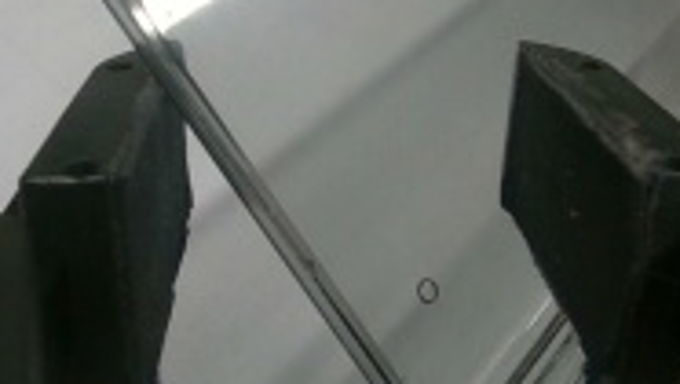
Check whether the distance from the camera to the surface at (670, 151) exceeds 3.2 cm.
yep

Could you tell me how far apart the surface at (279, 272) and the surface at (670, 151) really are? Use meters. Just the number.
0.09

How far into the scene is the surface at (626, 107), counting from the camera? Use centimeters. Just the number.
9

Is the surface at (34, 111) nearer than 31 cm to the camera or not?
yep

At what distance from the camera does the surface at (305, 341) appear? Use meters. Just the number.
0.15

